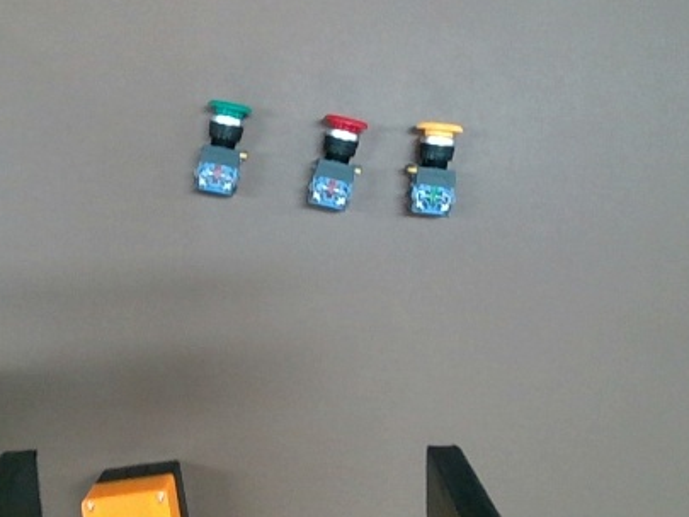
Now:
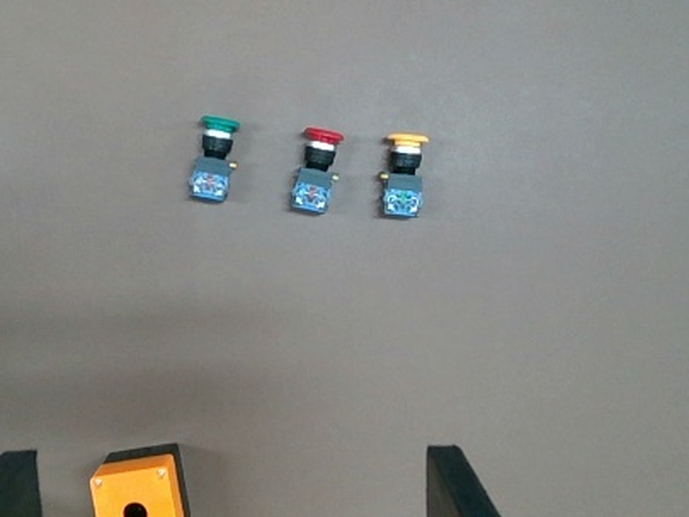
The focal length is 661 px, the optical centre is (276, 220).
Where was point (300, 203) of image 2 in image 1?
[317, 198]
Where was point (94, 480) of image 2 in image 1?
[86, 503]
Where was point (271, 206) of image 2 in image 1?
[285, 202]
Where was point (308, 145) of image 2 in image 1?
[328, 134]
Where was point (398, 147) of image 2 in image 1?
[429, 137]
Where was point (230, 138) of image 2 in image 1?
[240, 125]
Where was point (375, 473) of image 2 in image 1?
[395, 496]
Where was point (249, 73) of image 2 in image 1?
[262, 53]
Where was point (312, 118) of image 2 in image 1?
[332, 103]
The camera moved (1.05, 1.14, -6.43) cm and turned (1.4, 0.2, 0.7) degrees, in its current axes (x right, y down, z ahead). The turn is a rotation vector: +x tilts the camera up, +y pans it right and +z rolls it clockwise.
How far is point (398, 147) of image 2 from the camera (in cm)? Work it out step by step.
Same point in image 1: (429, 137)
Lens distortion: small
Corrected for the turn = (429, 137) rotated by (-1.4, -0.2, -0.7) degrees = (425, 152)
Shift in x = 425 - 398 = 27 px
Pixels from centre = 425 - 276 = 149 px
Depth = (focal length * move right - pixels from centre * move ahead) / shift = (661 * 1.05 - 149 * (-6.43)) / 27 = (694.05 - (-958.07)) / 27 = 1652.12 / 27 = 61.2 cm
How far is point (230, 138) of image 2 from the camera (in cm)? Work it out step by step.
Same point in image 1: (240, 125)
Lens distortion: small
Corrected for the turn = (240, 125) rotated by (-1.4, -0.2, -0.7) degrees = (237, 142)
Shift in x = 237 - 230 = 7 px, too small to triangulate
Depth by eye ≈ 62.0 cm
